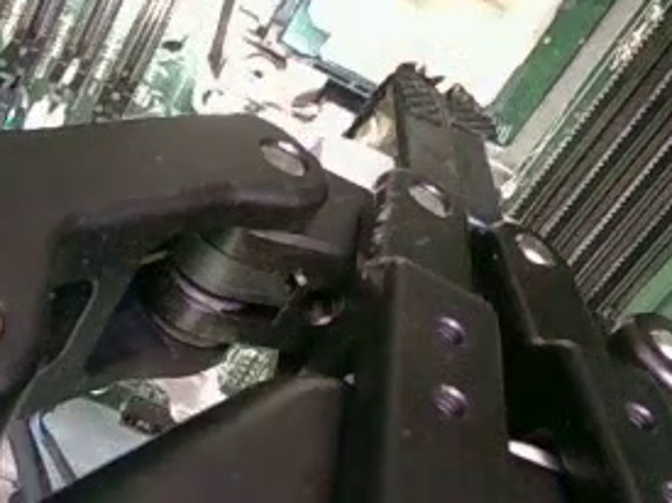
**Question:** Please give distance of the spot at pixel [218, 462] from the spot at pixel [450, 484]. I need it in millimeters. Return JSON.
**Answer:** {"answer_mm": 18}

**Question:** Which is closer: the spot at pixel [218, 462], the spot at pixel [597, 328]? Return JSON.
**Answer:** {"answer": "spot at pixel [218, 462]"}

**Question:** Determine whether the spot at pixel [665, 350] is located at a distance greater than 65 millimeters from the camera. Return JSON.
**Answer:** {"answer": true}

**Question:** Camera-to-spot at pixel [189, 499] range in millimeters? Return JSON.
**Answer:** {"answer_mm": 70}

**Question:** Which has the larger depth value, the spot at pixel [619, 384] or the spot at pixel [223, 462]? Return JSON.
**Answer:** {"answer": "spot at pixel [619, 384]"}

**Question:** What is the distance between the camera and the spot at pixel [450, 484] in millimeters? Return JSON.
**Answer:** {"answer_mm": 74}

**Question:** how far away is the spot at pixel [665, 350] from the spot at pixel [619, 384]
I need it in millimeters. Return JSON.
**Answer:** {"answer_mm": 22}

